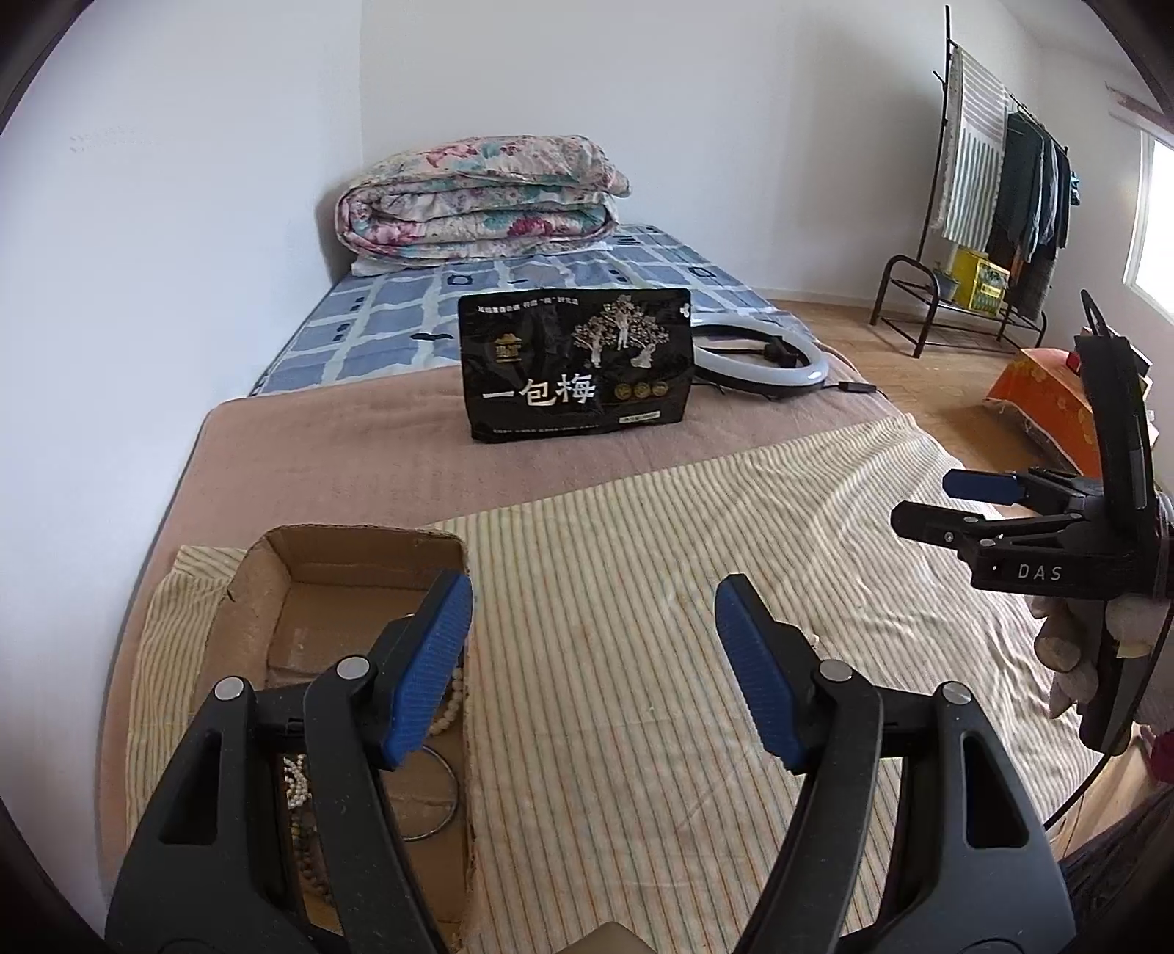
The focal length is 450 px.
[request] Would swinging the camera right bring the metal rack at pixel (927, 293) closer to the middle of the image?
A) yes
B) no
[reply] A) yes
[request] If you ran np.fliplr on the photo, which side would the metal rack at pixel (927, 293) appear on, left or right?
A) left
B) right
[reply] A) left
